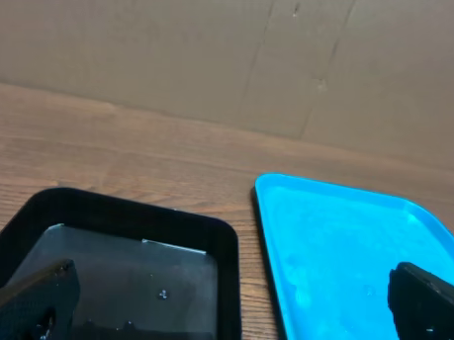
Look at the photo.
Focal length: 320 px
Horizontal alignment with the tray near x=342, y=231 requires moving which way, left or right?
(A) left
(B) right
=> B
how far ahead of the gripper tips is the tray near x=342, y=231 along its axis
(A) 27.6 cm
(B) 15.1 cm
=> A
